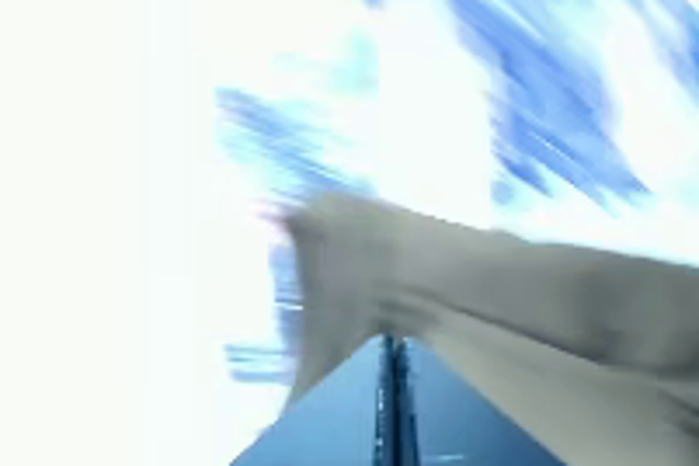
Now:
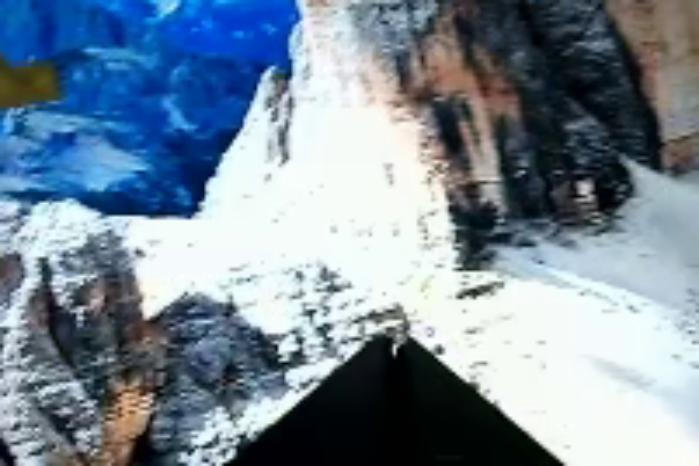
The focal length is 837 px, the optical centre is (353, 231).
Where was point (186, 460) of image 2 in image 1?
out of view
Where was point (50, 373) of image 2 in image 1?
out of view
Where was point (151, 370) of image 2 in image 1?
out of view
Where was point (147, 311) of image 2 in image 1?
out of view
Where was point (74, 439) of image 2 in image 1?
out of view
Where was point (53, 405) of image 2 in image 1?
out of view
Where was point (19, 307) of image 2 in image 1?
out of view
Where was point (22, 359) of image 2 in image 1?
out of view
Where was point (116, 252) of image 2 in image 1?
out of view
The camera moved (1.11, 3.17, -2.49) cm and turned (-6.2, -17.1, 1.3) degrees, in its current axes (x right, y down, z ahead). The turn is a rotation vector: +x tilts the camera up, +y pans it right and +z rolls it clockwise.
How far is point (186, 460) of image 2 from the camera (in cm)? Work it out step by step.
Match in image 1: out of view, so can't triangulate
Depth ≈ 45.3 cm
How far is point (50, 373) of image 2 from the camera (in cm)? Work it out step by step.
Match in image 1: out of view, so can't triangulate
Depth ≈ 46.0 cm
